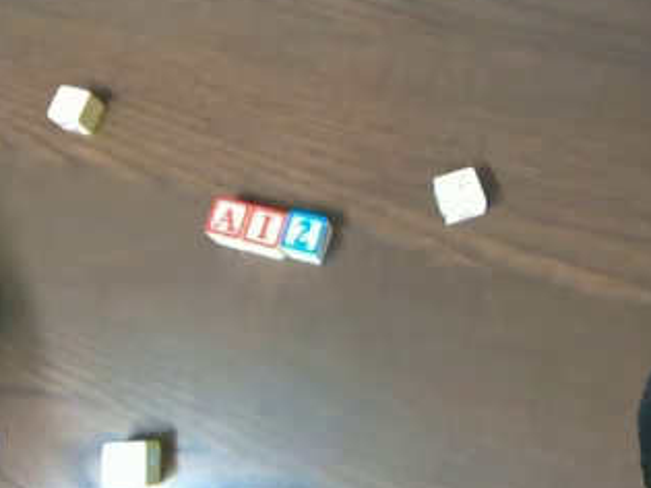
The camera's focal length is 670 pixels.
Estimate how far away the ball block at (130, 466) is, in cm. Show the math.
Actual size ≈ 4.1 cm
Edges: (100, 466), (160, 466)
Apparent size = 160 - 100 = 60 px
Depth = focal length × actual size / apparent size = 670 × 4.1 / 60 = 45.8 cm
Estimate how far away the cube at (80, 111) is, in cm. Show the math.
Actual size ≈ 4.2 cm
Edges: (54, 100), (100, 120)
Apparent size = √((100 - 54)² + (120 - 100)²) = 50 px
Depth = focal length × actual size / apparent size = 670 × 4.2 / 50 = 56.3 cm
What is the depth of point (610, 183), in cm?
50.1
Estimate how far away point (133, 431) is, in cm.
50.2
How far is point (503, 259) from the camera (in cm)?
49.6
